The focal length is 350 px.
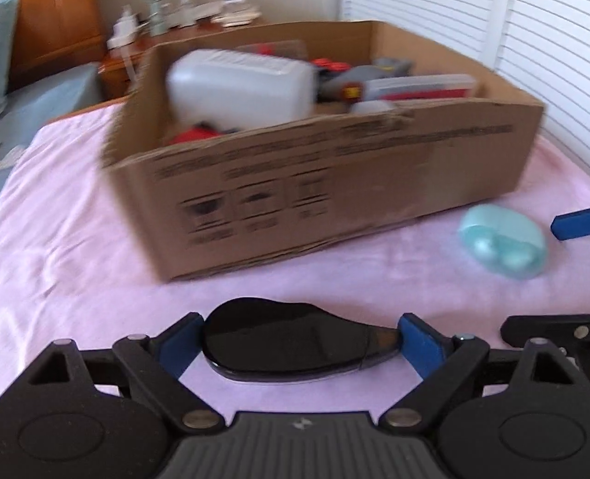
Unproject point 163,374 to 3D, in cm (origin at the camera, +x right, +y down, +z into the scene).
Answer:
(-3.2, 3.3, 7.6)

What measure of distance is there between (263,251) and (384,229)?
0.234ft

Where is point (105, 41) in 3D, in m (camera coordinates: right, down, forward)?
(-0.568, -0.586, 0.788)

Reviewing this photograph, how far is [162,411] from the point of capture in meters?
0.062

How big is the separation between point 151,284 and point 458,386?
15.7cm

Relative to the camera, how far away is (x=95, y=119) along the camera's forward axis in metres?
0.318

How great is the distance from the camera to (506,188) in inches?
8.01

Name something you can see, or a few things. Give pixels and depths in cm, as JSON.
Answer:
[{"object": "cardboard box", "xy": [352, 176], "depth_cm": 15.7}, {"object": "white jug", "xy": [239, 86], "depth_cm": 17.9}, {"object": "pink cloth", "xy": [52, 259], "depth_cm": 18.6}]

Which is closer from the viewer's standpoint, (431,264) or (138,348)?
(138,348)

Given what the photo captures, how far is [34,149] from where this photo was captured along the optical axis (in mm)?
288

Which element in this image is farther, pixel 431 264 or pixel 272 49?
pixel 272 49

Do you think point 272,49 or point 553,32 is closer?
point 272,49

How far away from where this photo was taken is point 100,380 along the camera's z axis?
0.083m

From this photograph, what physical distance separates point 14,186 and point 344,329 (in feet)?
1.040

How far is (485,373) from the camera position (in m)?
0.082

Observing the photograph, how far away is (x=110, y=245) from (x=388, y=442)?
196 mm

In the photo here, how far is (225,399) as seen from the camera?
0.432 ft

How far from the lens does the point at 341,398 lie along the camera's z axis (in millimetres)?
132
